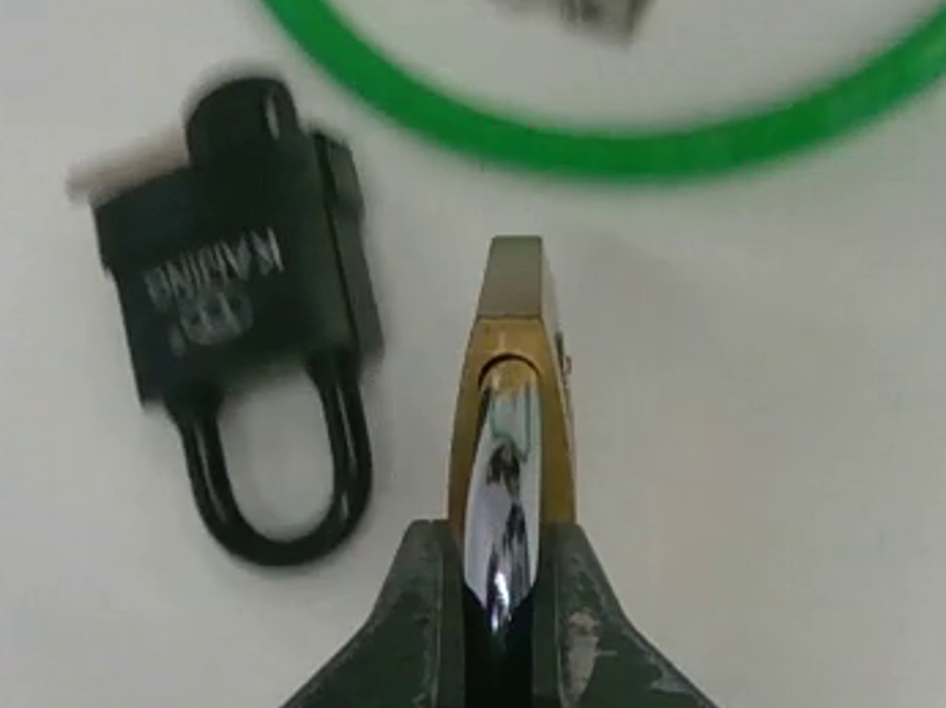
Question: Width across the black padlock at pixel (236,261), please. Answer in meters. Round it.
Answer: Something like 0.05 m.

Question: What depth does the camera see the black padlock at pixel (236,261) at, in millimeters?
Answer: Somewhere near 242 mm.

